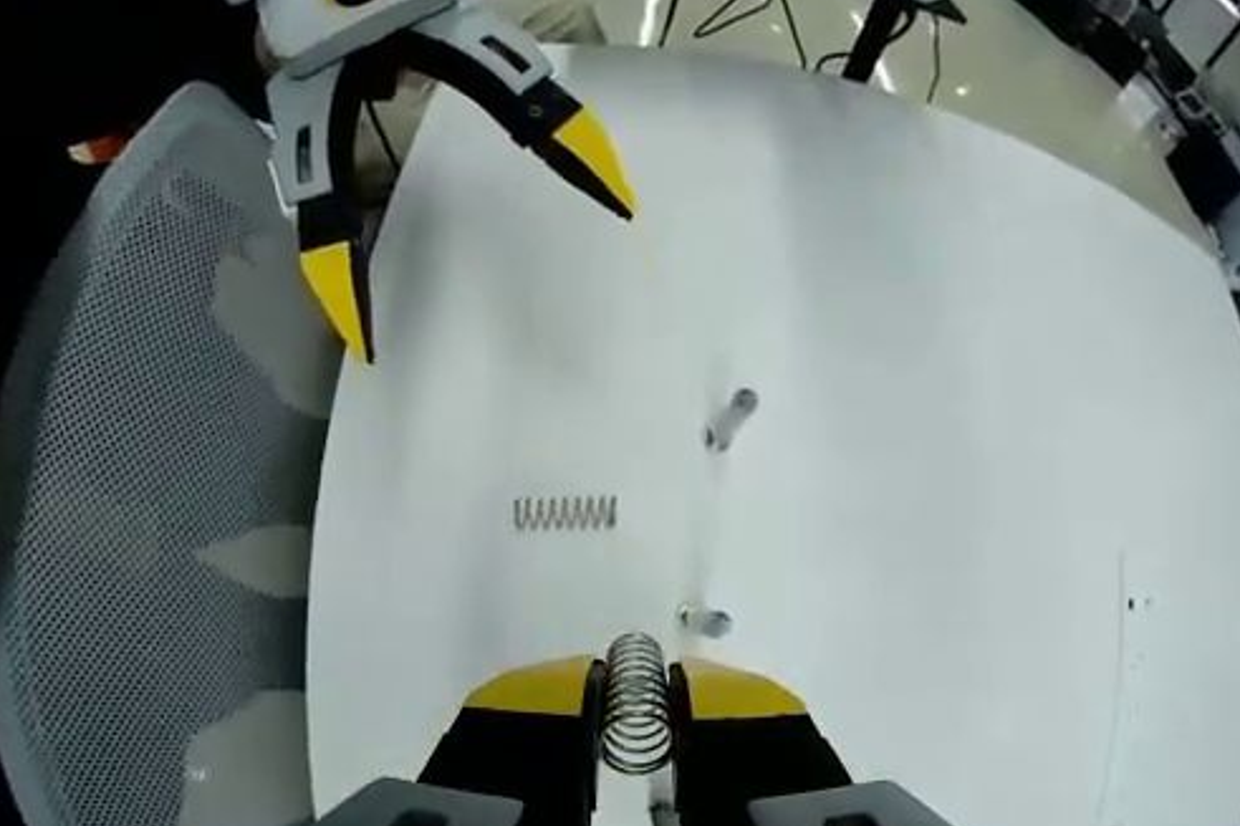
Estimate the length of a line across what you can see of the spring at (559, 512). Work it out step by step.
Physical span ~ 5.2 cm
Opposite edges: (513, 512), (614, 512)
Span in the image = 614 - 513 = 101 px
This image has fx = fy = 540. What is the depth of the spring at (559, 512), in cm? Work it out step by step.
Depth = focal length * physical span / span in the image = 540 * 5.2 / 101 = 27.8 cm
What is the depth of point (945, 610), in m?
0.266
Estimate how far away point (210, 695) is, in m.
0.198
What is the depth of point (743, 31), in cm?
157.7
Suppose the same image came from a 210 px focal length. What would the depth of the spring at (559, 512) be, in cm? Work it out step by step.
Depth = focal length * physical span / span in the image = 210 * 5.2 / 101 = 10.8 cm
